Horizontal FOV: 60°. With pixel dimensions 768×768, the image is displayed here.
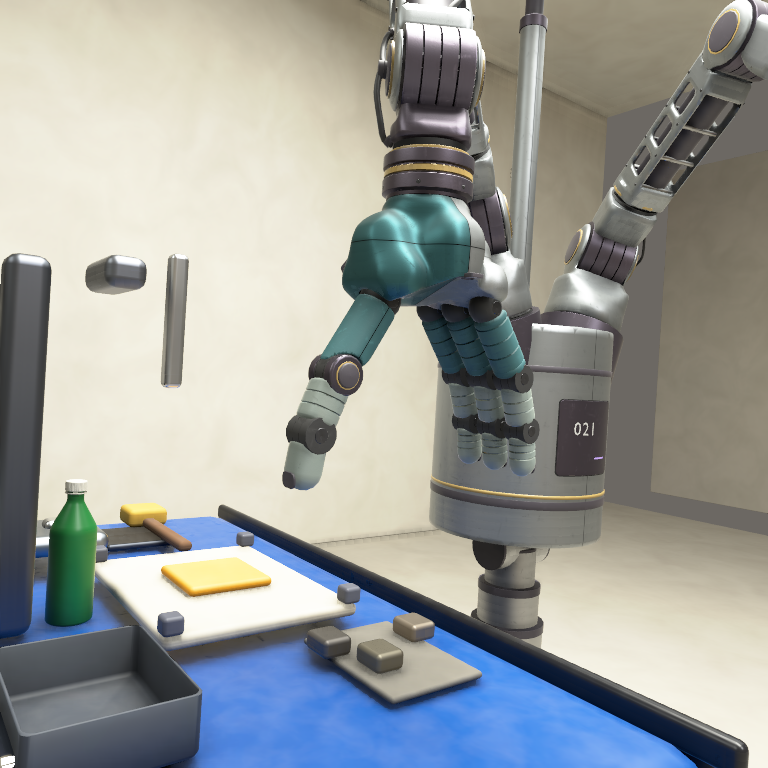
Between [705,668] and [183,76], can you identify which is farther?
[183,76]

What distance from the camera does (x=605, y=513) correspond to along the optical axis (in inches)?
236.44

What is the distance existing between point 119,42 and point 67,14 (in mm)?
255

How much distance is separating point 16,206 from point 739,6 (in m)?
3.15

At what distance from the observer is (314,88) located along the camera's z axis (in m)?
4.14

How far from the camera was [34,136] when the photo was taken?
3230 millimetres

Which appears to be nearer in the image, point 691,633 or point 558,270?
point 691,633

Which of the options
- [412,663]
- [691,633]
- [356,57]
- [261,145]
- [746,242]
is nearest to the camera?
[412,663]

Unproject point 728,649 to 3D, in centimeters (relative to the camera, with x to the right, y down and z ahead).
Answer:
(149.1, 114.9, 289.9)

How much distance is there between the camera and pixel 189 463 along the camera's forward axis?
375.8 cm

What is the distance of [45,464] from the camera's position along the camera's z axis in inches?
130.64

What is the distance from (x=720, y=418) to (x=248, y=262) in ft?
17.53

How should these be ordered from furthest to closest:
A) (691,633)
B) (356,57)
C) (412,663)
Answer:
(356,57) → (691,633) → (412,663)

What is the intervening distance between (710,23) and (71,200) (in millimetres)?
4051

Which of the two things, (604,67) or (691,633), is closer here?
(691,633)

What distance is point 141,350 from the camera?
11.727 feet

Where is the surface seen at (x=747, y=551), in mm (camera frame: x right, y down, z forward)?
(2619, 1207, 4825)

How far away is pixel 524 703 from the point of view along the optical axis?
0.71m

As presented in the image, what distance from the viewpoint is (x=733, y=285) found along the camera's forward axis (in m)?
6.89

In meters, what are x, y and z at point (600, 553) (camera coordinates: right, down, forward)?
(1.453, 1.138, 4.495)

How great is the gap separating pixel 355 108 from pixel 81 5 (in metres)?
1.65

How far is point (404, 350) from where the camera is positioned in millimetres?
4645

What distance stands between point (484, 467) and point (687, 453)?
6.74 metres
